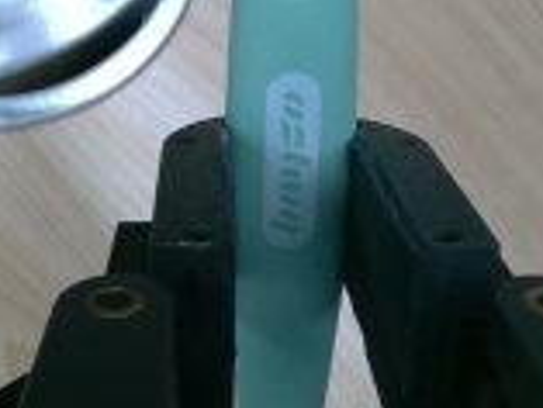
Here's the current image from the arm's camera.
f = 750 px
<question>Kindly provide the distance between point column 22, row 319 and point column 250, row 295. Give it in inches. A rough figure will do. Format: JSON</question>
<answer>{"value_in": 6}</answer>
<question>Kindly provide the distance between point column 351, row 174 and point column 70, row 219. Give it in inches. A rough figure will do. Format: JSON</question>
<answer>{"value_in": 6}</answer>
<question>Kindly provide the distance between point column 409, row 102 and point column 475, row 143. Give it in inches. A rough figure will do. Format: JSON</question>
<answer>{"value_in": 1}</answer>
<question>is point column 70, row 219 behind point column 250, row 295 depth-wise
Format: JSON</question>
<answer>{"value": true}</answer>
<question>How far away does point column 126, row 88 sit from the point where this was shot? Give it in inches. A rough figure will do. Format: JSON</question>
<answer>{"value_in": 10}</answer>
